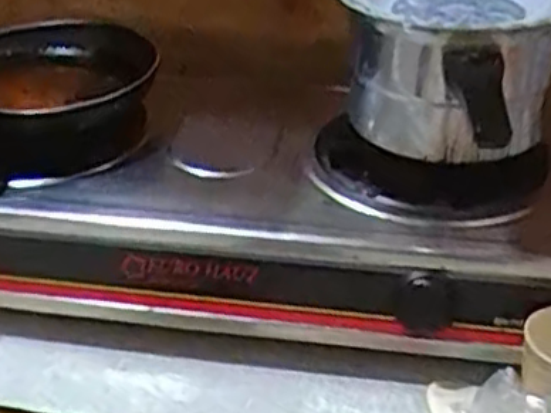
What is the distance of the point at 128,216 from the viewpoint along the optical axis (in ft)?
2.579

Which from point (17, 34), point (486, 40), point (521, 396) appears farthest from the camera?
point (17, 34)

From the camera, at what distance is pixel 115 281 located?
0.764 meters

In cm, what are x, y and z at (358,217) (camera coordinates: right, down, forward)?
(7.5, 1.0, 78.2)

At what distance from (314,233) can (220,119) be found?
0.848ft

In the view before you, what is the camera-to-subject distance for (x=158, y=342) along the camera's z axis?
76.4 cm

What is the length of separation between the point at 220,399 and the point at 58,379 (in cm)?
15.0

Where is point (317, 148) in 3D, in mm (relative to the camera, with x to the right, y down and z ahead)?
(43, -60, 888)

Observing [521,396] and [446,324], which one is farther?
[446,324]

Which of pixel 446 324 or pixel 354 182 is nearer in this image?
pixel 446 324

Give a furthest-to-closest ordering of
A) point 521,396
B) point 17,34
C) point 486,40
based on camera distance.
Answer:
1. point 17,34
2. point 486,40
3. point 521,396

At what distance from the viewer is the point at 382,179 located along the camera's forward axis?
85.8cm

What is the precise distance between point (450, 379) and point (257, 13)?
524 mm

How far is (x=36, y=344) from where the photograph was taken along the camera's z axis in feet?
2.537

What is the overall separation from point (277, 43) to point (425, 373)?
46.7 centimetres

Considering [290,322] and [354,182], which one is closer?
[290,322]

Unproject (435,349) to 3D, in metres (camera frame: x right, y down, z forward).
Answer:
(0.137, 0.123, 0.738)

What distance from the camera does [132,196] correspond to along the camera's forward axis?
2.647 feet

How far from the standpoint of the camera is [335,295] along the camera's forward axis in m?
0.747

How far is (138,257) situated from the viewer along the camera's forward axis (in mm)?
751

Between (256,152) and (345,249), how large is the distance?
210 millimetres

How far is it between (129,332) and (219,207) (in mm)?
141

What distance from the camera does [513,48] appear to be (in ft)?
2.409
